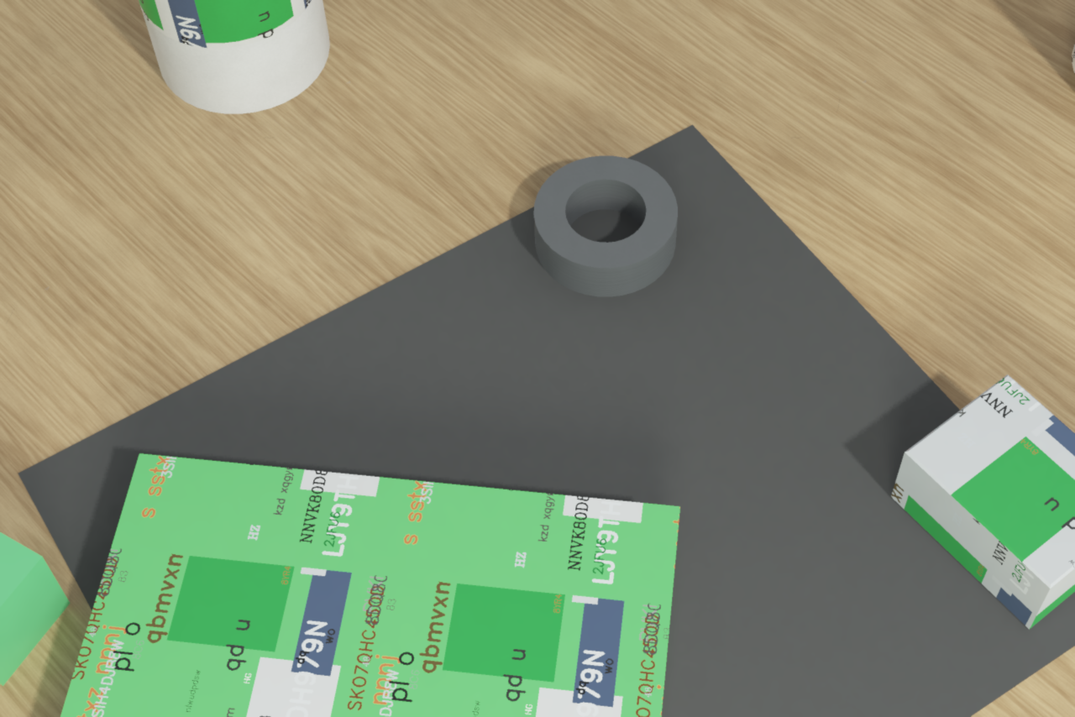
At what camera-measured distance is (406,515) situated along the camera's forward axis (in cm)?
57.3

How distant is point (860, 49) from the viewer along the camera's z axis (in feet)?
2.403

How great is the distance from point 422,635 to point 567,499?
2.73 inches

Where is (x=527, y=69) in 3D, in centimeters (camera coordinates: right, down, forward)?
(-0.4, -12.7, 73.1)

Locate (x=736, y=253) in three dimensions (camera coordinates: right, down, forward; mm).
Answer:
(80, -42, 670)

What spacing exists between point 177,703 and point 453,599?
9.5 cm

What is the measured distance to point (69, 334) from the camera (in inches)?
25.91

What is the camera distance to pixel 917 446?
58.0 cm

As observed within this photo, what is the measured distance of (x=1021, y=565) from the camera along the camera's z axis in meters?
0.556

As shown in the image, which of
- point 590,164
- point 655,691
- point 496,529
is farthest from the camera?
point 590,164

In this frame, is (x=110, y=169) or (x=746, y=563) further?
(x=110, y=169)

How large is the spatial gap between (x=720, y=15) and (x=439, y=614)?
32.8 cm

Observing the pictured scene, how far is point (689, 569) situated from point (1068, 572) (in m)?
0.129

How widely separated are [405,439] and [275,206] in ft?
0.423

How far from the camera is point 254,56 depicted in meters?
0.695

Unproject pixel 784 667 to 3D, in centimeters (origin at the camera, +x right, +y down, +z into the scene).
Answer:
(8.5, 10.6, 57.1)

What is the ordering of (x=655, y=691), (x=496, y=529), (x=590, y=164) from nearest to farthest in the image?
(x=655, y=691)
(x=496, y=529)
(x=590, y=164)

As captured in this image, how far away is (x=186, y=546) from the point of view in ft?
1.867

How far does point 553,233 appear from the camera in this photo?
2.146 feet

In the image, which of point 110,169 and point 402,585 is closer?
point 402,585

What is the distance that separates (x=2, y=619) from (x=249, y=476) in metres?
0.094

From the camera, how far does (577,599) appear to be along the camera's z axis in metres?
0.554
